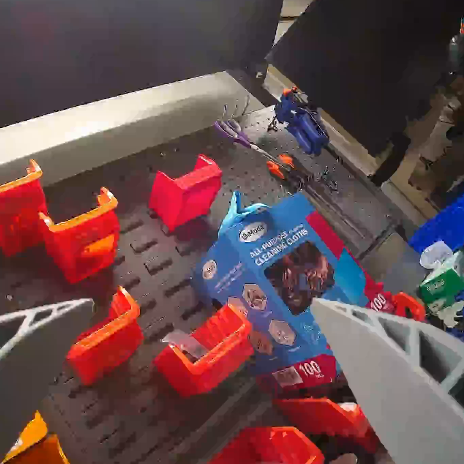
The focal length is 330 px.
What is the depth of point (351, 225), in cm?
81.9
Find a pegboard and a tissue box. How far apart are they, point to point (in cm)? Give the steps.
Pegboard: at (127, 430), depth ≈ 45.8 cm
Tissue box: at (275, 261), depth ≈ 45.4 cm
Difference across the image ≈ 32.9 cm
Depth difference = 45.8 - 45.4 = 0.4 cm
Distance = √(difference across the image² + depth difference²) = √(32.9² + 0.4²) = 32.9 cm
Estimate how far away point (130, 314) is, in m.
0.399
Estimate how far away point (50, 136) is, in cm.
88.0
